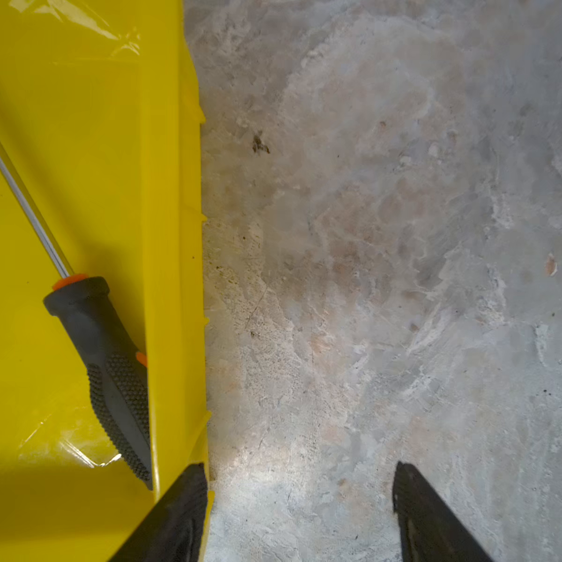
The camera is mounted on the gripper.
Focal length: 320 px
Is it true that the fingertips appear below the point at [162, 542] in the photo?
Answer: no
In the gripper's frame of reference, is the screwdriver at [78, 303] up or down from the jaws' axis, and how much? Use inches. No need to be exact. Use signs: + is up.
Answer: 1
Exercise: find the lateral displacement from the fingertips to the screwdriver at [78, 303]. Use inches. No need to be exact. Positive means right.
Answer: -4
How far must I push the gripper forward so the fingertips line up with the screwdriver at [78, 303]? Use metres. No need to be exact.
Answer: 0.06
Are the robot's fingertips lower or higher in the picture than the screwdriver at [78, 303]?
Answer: lower
